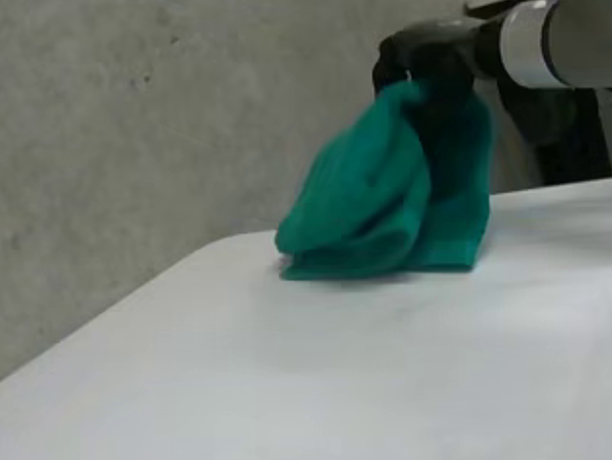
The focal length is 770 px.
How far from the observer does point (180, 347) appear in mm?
654

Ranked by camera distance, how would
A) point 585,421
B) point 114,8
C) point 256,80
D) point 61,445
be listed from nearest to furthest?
point 585,421 < point 61,445 < point 114,8 < point 256,80

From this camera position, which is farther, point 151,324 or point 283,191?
point 283,191

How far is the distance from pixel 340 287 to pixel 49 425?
0.785ft

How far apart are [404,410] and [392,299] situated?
6.28 inches

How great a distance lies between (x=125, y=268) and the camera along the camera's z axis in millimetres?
867

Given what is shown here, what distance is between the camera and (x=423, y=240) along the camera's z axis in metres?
0.597

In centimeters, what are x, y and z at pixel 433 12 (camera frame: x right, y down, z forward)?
(26.6, -45.3, 154.7)

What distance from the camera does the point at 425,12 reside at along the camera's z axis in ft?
4.992

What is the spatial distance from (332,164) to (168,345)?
20.4 centimetres

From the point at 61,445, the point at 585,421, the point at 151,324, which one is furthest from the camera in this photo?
the point at 151,324

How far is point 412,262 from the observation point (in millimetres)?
613

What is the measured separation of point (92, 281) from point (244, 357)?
0.304 metres

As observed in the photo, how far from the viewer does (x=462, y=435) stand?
0.395m

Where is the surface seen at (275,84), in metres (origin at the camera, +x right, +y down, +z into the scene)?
(-0.042, -0.210, 1.105)

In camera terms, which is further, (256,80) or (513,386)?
(256,80)

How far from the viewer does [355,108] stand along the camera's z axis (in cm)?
126.7

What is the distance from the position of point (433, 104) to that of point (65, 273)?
425mm

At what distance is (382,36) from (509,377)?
1.038m

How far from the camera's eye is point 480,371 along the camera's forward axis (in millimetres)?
447

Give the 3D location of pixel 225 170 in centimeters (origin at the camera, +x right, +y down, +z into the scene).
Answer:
(-10.2, -7.8, 100.8)

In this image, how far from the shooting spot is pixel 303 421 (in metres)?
0.466

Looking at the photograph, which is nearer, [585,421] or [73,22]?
[585,421]
